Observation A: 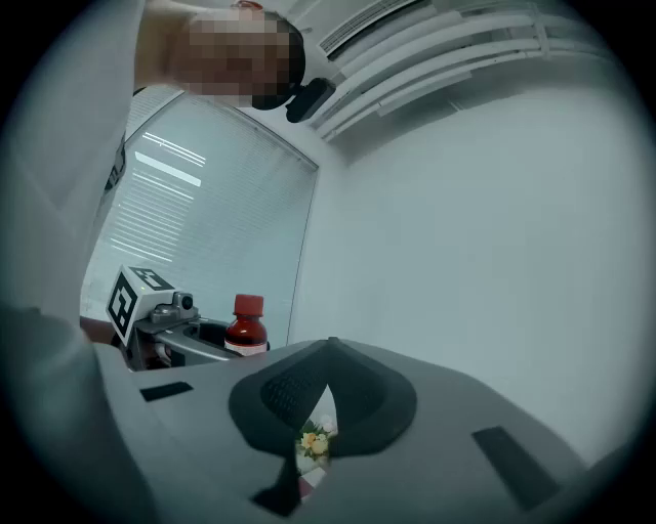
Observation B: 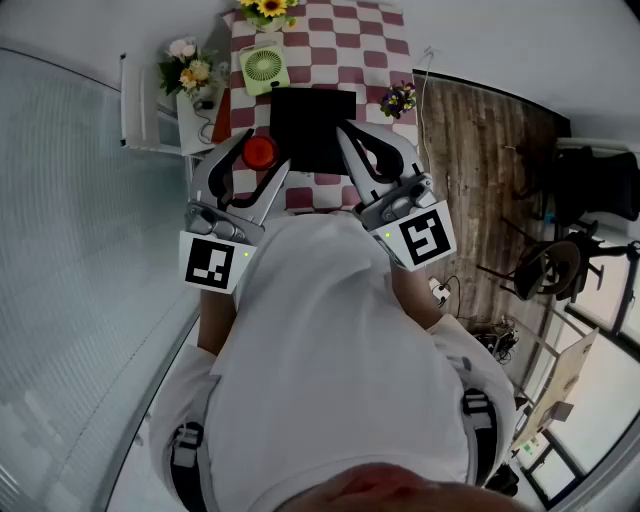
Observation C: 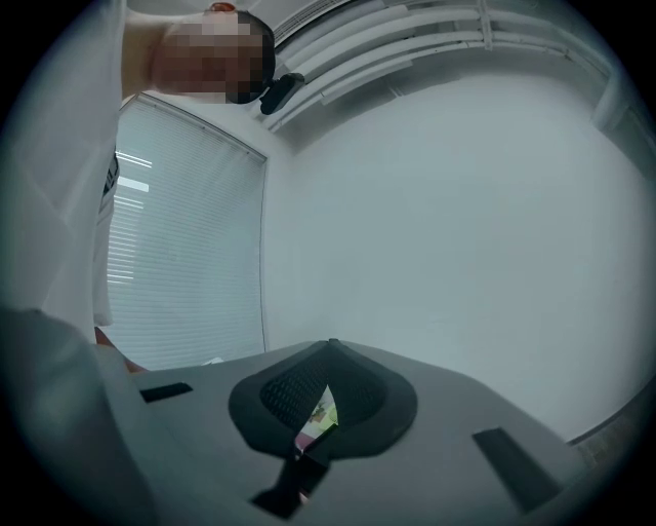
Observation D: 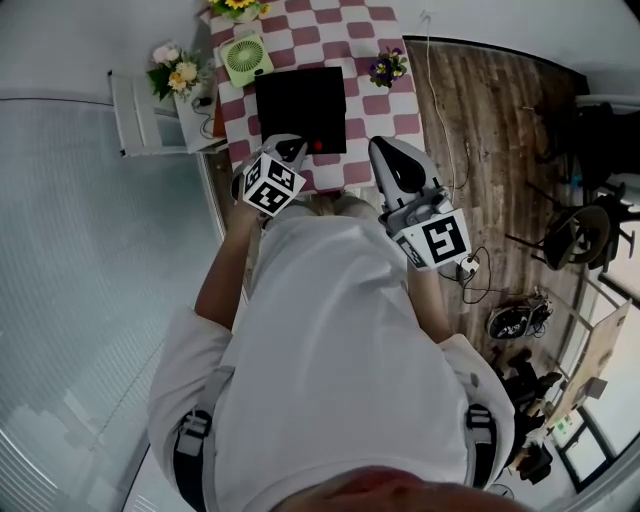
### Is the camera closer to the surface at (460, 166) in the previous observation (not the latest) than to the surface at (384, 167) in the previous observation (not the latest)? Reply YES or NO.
YES

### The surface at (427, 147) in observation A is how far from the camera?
80.0cm

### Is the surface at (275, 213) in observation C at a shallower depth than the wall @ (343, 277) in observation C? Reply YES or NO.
NO

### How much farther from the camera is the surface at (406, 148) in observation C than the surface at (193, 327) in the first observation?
62.2cm

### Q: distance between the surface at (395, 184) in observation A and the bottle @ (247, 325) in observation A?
108.7cm

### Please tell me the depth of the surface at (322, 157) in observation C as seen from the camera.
114.6cm

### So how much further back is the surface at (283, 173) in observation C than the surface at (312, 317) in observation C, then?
26.8cm

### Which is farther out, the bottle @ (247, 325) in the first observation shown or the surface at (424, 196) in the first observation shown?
The surface at (424, 196) in the first observation shown

